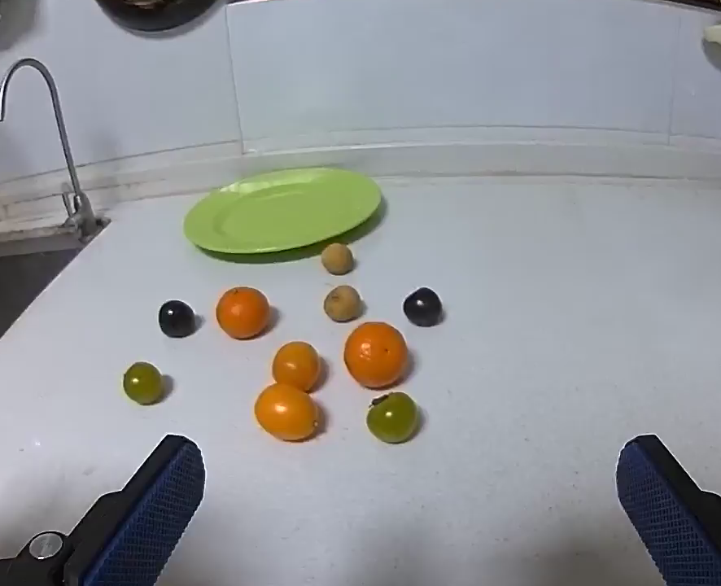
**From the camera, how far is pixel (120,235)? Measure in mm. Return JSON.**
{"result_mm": 569}

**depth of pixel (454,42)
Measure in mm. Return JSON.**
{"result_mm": 543}

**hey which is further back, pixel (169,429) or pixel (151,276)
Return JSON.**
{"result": "pixel (151,276)"}

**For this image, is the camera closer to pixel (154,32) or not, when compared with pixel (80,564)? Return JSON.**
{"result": false}

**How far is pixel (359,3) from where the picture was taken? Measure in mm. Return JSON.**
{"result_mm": 526}

